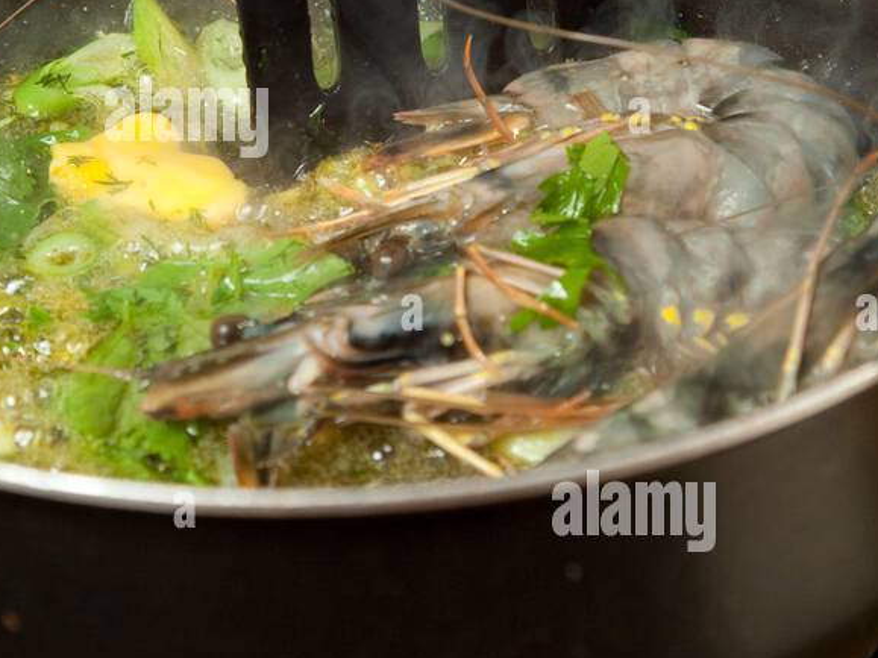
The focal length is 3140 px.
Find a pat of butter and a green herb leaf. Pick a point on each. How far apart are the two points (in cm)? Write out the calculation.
Pat of butter: pixel (147, 172), depth ≈ 52.8 cm
Green herb leaf: pixel (573, 223), depth ≈ 48.5 cm
Gap across the image ≈ 6.7 cm
Depth gap = 52.8 − 48.5 = 4.3 cm
Distance = √(gap across the image² + depth gap²) = √(6.7² + 4.3²) = 8.0 cm
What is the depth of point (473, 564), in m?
0.382
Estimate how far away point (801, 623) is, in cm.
40.3
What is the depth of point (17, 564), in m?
0.387
